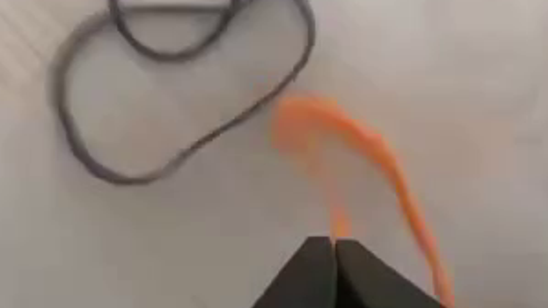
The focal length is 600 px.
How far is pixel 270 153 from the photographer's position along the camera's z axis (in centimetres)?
15.3

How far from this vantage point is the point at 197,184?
15.5 centimetres

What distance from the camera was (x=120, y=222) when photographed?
0.157 meters

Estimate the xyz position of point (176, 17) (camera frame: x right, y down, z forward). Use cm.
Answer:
(-2.4, -3.3, 14.6)

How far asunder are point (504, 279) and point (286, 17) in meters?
0.091

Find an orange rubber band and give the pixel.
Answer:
(361, 165)

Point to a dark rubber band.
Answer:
[178,30]

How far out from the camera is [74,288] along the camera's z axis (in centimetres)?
16.1

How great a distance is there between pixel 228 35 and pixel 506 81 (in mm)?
71

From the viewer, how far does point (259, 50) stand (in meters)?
0.148

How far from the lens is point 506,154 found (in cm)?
15.3

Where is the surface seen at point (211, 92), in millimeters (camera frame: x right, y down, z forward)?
(-16, -15, 150)

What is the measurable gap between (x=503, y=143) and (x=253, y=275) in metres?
0.074

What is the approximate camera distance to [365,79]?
0.149m

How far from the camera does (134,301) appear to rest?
0.529 feet

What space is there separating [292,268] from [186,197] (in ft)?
0.235
